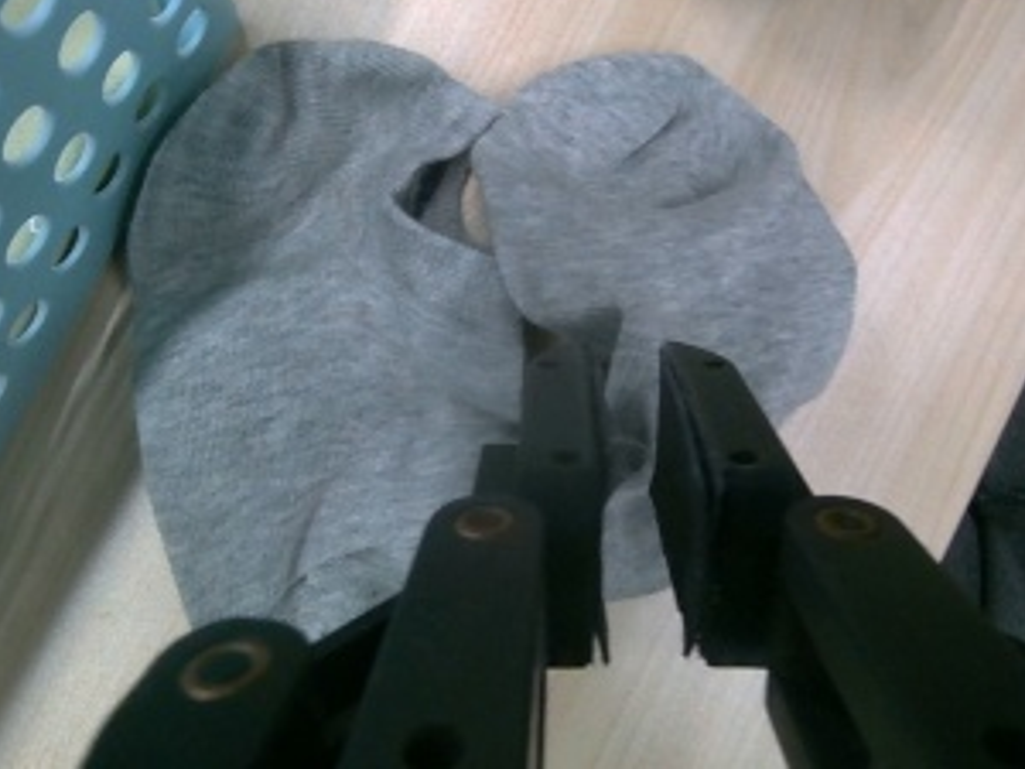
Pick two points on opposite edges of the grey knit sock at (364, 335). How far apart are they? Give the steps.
Physical size ≈ 7.2 cm
Edges: (138, 346), (517, 328)
Apparent size = √((517 - 138)² + (346 - 328)²) = 379 px
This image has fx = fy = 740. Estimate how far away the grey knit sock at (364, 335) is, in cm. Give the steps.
Distance = focal length · physical size / apparent size = 740 · 7.2 / 379 = 14.1 cm
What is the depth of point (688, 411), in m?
0.093
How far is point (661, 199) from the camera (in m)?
0.163
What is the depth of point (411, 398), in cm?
15.2
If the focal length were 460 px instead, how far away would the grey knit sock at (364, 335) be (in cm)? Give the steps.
Distance = focal length · physical size / apparent size = 460 · 7.2 / 379 = 8.7 cm
